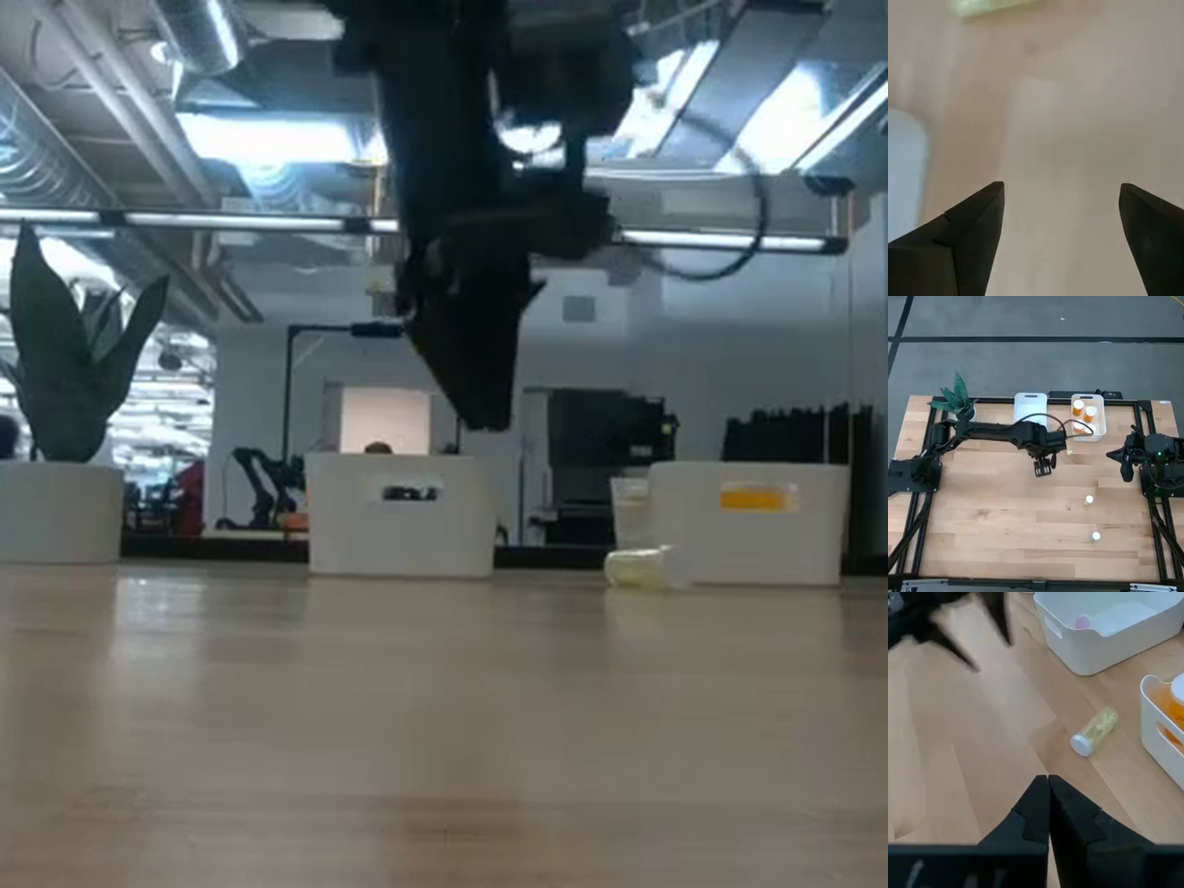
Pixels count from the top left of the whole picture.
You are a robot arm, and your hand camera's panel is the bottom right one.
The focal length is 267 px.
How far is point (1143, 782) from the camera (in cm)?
27.2
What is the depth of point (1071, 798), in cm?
8.0
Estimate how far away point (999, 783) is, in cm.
31.0
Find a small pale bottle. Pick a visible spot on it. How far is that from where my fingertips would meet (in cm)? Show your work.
Where the fingertips would meet: at (1046, 784), depth ~ 10.9 cm
Small pale bottle: at (1095, 729), depth ~ 30.8 cm
Ahead = object depth - fingertip depth = 30.8 - 10.9 = 19.9 cm
Right of the fingertips ~ 7.6 cm
Down from the fingertips ~ -2.9 cm
Total distance = sqrt(ahead**2 + right**2 + down**2) = sqrt(19.9**2 + 7.6**2 + (-2.9)**2) = 21.5 cm
